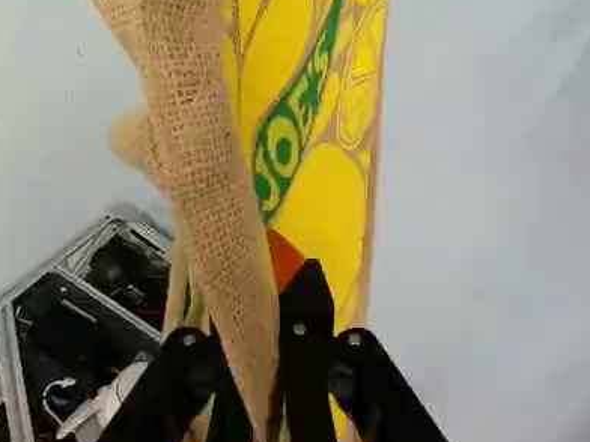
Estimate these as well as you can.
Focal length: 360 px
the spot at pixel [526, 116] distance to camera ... 77.5 centimetres.
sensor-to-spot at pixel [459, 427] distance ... 106.6 centimetres.
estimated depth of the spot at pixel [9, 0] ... 66.0 centimetres.
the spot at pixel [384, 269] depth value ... 89.3 centimetres.
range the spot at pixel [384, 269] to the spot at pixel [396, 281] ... 4.4 centimetres.
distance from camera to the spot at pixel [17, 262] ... 85.4 centimetres.
